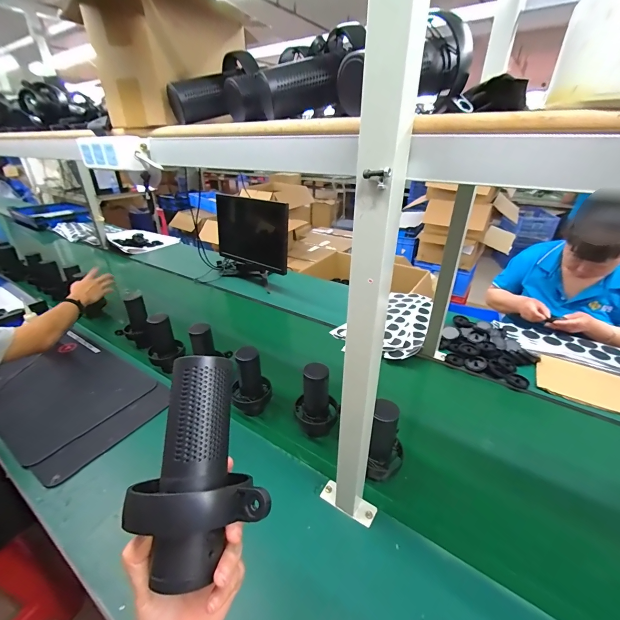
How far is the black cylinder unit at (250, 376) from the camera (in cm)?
73.5
